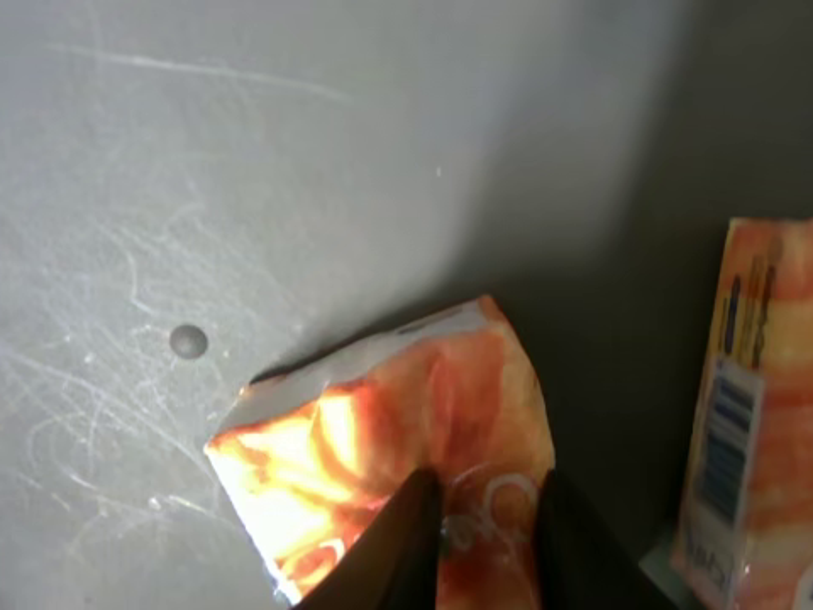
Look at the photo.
[request] How far are you from the barcode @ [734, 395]? Measure from the fingertips. Answer in centimeters. Answer in a sentence.
[reply] The barcode sits 5.0 centimeters from the gripper's fingertips.
